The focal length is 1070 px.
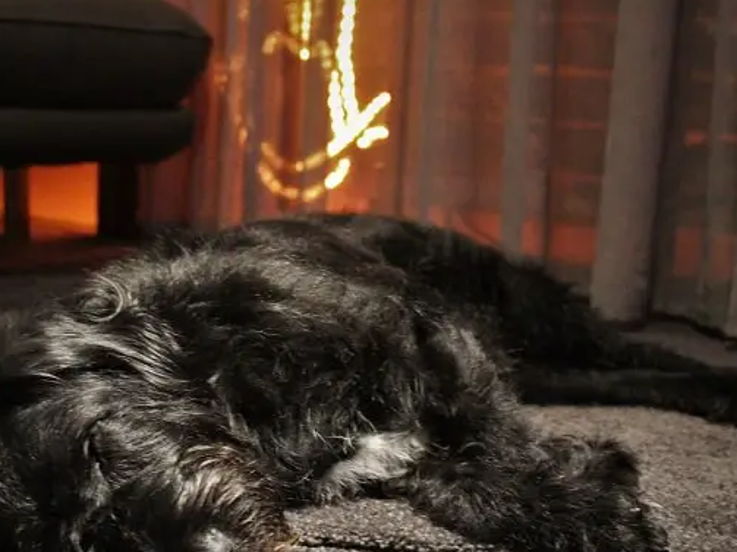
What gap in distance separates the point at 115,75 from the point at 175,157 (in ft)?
1.85

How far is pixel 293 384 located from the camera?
1.18 meters

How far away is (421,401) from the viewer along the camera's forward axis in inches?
50.8

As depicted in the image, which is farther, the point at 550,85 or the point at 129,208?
the point at 129,208

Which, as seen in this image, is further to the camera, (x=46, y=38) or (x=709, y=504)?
(x=46, y=38)

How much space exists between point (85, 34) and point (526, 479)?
138 cm

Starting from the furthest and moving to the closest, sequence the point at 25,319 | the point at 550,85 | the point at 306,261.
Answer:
the point at 550,85, the point at 306,261, the point at 25,319

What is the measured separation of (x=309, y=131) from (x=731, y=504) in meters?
1.46

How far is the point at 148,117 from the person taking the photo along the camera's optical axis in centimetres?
229

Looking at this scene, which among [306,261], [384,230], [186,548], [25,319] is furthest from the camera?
[384,230]

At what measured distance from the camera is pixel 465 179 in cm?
220

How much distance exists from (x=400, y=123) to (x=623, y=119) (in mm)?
542

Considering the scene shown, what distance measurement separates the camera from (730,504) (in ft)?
3.88

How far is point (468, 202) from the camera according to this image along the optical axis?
7.25 ft

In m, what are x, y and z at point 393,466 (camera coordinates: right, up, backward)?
(0.03, -0.22, -1.23)

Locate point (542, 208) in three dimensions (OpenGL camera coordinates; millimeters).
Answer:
(333, 129, -2080)

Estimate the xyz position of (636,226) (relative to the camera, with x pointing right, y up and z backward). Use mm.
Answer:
(478, 89, -1950)

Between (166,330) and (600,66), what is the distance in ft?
4.04

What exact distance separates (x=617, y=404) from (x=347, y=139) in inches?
39.9

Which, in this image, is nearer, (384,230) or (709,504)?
(709,504)

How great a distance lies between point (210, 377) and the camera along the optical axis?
1.11m

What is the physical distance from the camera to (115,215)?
9.49 feet

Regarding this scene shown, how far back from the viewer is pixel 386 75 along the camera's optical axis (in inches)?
92.1
